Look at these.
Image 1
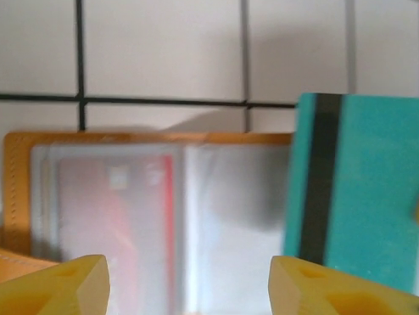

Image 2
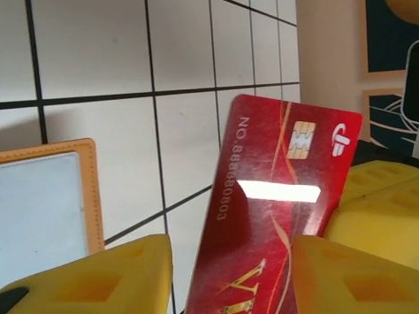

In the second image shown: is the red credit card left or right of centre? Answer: right
